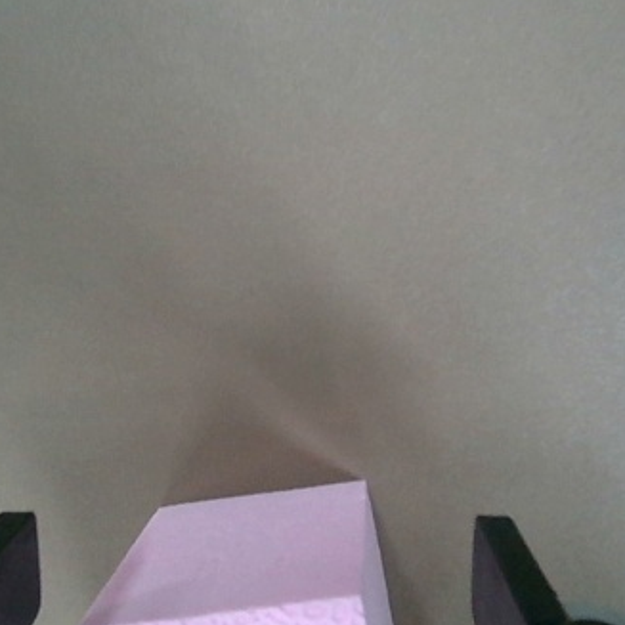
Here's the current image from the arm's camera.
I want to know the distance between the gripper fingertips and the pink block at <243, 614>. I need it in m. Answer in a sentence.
Measured from the fingertips, the pink block at <243, 614> is 0.02 meters away.
